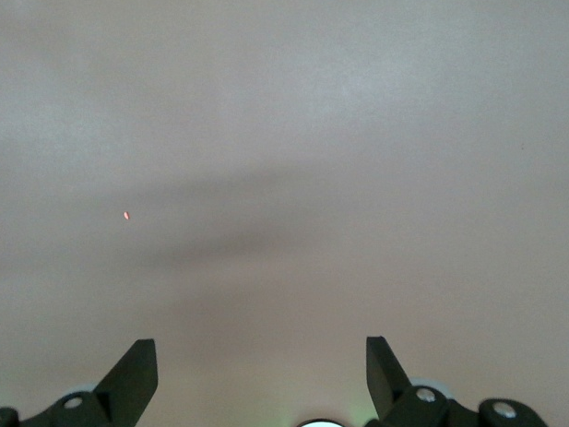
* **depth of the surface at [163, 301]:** 0.669 m
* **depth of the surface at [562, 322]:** 0.635 m
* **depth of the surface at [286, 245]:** 0.627 m
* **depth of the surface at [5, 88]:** 0.585 m
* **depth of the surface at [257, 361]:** 0.691 m
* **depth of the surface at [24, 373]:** 0.730 m
